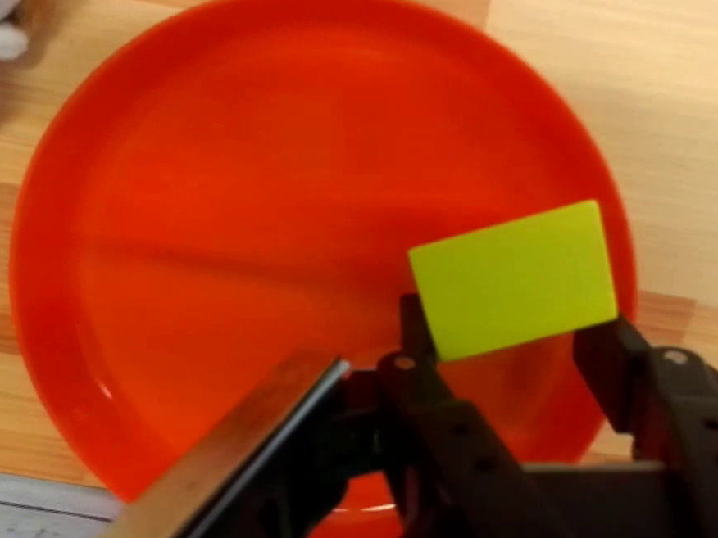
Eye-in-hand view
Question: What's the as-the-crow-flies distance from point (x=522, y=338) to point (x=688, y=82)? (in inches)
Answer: ~4.0in

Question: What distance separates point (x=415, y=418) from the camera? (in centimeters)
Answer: It's 10.0cm away.

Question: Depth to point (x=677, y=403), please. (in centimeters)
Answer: Its depth is about 10.0cm.

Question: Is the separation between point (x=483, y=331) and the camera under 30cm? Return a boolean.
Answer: True

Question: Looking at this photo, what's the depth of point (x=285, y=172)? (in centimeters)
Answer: The depth is 19.2cm.

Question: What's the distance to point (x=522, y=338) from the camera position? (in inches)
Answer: Looks like 5.4in.

